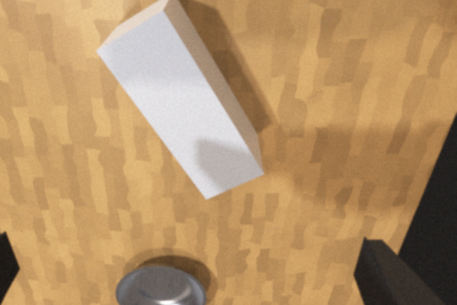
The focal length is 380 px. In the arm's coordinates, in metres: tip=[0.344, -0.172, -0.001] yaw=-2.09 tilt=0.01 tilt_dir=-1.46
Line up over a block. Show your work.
Block: at (184, 96)
Where the gripper would land: (198, 108)
Error right in the image: about -0.007 m
Error up in the image: about 0.006 m
Image right, in the arm's axes = (cos(yaw), sin(yaw)) = (cos(-2.09), sin(-2.09)) = (-0.496, -0.868)
Image up, in the arm's axes = (-sin(yaw), cos(yaw)) = (0.868, -0.496)
Move = error right * image right + error up * image up = -0.007 * (-0.496, -0.868) + 0.006 * (0.868, -0.496) = (0.009, 0.003) m
New position = tip + move = (0.344, -0.172) + (0.009, 0.003) = (0.353, -0.169) m
Distance to move = sqrt(0.009^2 + 0.003^2) = 0.009 m
Lined up to begin with (within 0.02 m)? 0.009 < 0.02, so yes
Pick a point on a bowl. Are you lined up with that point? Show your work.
Bowl: at (161, 293)
Where the gripper would land: (198, 108)
Error right in the image: about -0.039 m
Error up in the image: about -0.209 m
Image right, in the arm's axes = (cos(yaw), sin(yaw)) = (cos(-2.09), sin(-2.09)) = (-0.496, -0.868)
Image up, in the arm's axes = (-sin(yaw), cos(yaw)) = (0.868, -0.496)
Move = error right * image right + error up * image up = -0.039 * (-0.496, -0.868) + (-0.209) * (0.868, -0.496) = (-0.162, 0.138) m
New position = tip + move = (0.344, -0.172) + (-0.162, 0.138) = (0.182, -0.034) m
Distance to move = sqrt((-0.162)^2 + 0.138^2) = 0.213 m
Lined up (within 0.02 m)? 0.213 >= 0.02, so no
